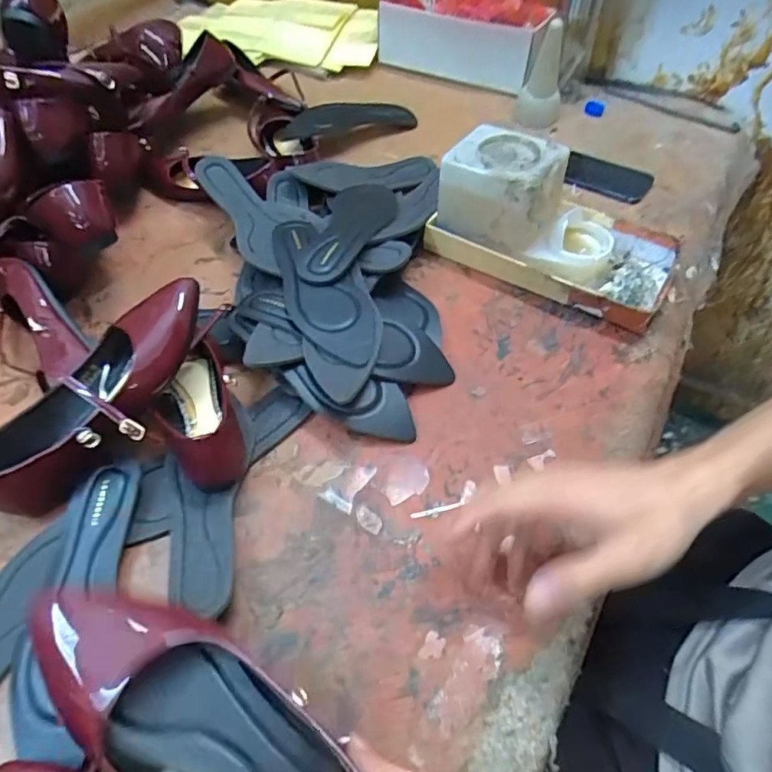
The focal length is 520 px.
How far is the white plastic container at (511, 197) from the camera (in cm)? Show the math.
Endpoints: (439, 168), (559, 206)
Physical size: about 14.4 cm
Size in the image = sqrt((559 - 439)^2 + (206 - 168)^2) = 126 px
Depth = focal length * physical size / size in the image = 520 * 14.4 / 126 = 59.4 cm
